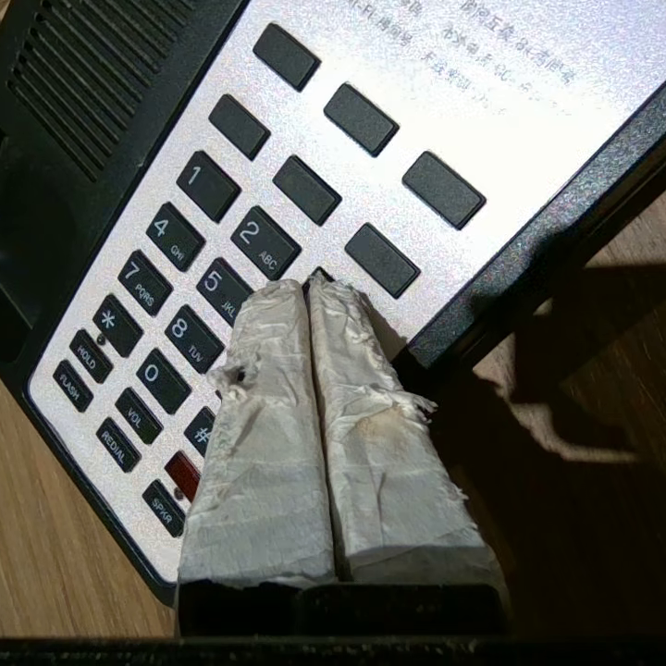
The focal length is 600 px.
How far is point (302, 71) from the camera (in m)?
0.120
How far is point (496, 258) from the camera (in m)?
0.107
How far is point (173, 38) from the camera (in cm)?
13.6
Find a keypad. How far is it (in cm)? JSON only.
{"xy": [261, 239], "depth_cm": 12.9}
